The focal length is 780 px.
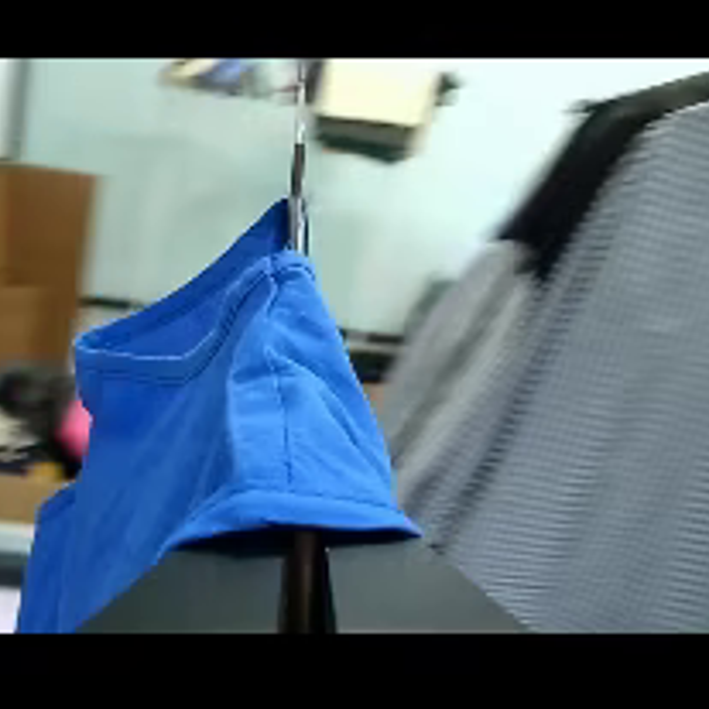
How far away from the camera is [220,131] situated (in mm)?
3575

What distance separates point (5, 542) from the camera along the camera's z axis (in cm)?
99.2

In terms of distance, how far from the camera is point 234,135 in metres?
3.576

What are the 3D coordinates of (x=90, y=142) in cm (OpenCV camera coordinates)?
(-120.9, -97.5, 357.6)

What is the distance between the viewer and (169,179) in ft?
11.921

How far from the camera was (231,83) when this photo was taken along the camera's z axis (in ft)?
11.503

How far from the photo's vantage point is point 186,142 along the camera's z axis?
358.9 cm

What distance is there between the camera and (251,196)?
3645 millimetres

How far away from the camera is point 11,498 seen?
1.577 m

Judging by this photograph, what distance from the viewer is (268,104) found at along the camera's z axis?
353.8 cm
